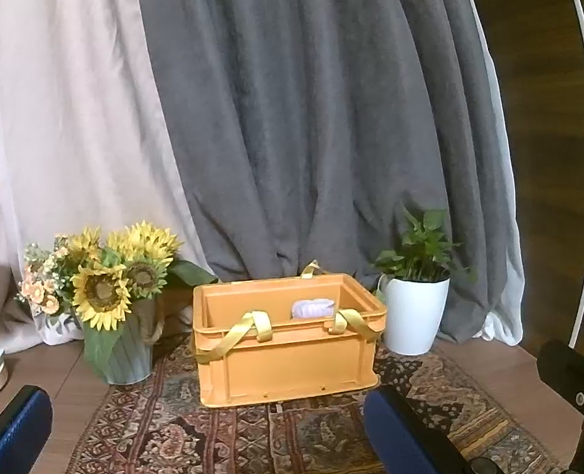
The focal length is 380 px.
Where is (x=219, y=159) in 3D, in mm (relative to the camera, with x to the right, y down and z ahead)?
(-131, -147, 691)

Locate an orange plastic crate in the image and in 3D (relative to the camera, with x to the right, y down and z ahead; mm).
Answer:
(286, 354), at (-4, 174, 544)

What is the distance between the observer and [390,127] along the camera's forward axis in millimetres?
725

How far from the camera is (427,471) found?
7.1cm

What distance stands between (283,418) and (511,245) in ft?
1.935

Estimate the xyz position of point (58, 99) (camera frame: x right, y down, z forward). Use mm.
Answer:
(-425, -280, 589)

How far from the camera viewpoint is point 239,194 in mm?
711

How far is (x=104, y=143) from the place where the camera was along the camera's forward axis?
2.113 feet

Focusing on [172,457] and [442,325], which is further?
[442,325]

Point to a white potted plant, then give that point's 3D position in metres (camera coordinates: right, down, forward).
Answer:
[416, 311], at (0.236, 0.132, 0.673)

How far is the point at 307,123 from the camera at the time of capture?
0.732 meters

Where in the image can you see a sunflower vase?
(120,354)

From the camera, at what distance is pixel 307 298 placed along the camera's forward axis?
2.336ft

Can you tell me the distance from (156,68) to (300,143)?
1.084 feet

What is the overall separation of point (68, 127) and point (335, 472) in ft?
2.404

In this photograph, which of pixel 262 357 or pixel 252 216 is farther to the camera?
pixel 252 216

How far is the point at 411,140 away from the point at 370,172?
0.122 meters

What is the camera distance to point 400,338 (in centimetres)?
70.4

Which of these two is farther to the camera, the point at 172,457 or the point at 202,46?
the point at 202,46

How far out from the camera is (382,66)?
2.271 ft
